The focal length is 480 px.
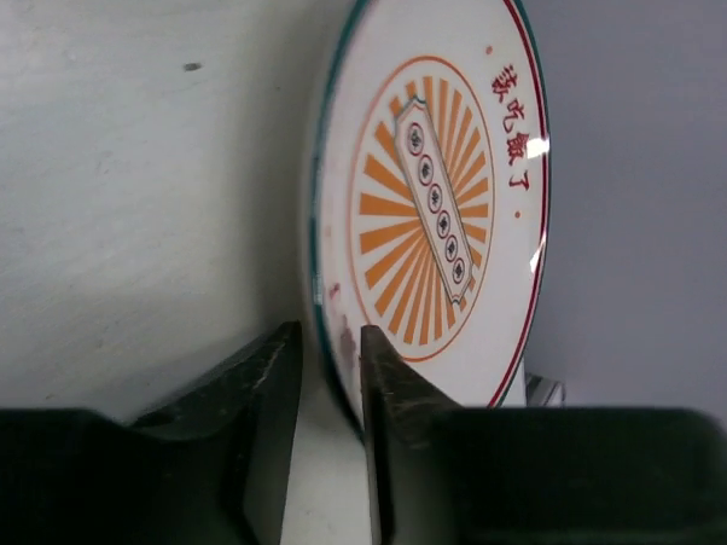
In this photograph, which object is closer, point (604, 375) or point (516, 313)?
point (516, 313)

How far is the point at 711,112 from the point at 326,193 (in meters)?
0.247

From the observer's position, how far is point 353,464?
0.625ft

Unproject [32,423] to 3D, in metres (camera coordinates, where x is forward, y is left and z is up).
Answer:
(0.041, 0.030, -0.014)

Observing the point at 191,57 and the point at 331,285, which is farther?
the point at 331,285

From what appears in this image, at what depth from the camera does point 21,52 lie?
88 millimetres

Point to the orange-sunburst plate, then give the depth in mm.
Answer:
(434,215), 189 mm

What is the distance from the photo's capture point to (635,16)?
0.263 metres

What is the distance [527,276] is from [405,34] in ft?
0.491

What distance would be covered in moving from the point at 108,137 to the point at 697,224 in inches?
12.74

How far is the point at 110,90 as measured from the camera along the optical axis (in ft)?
0.333

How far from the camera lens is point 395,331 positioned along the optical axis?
17.8 centimetres

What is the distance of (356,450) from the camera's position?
19.0 centimetres

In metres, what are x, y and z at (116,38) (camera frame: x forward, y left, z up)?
(0.101, 0.054, 0.051)

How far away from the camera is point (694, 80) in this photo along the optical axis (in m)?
0.262

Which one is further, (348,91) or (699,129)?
(699,129)

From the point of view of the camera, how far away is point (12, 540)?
3.9cm

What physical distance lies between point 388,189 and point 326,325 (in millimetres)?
52
